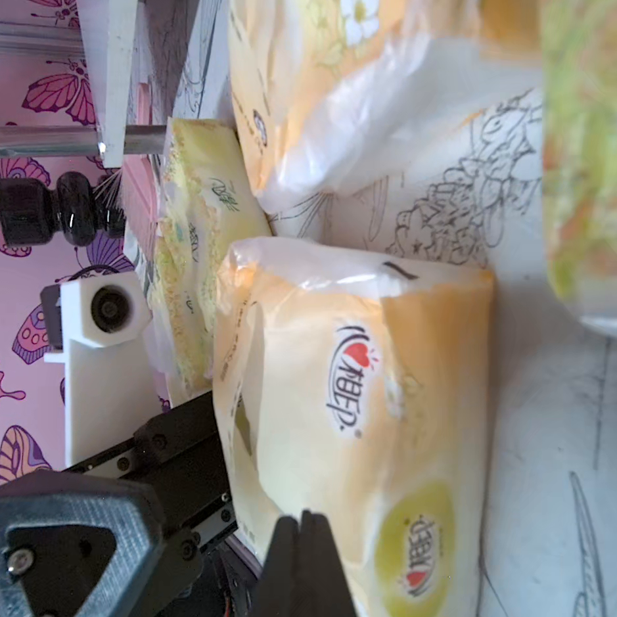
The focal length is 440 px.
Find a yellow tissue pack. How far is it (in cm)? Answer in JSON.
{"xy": [352, 336], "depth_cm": 10.6}
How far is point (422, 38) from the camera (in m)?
0.077
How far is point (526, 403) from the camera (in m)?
0.115
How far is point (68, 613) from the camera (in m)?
0.143
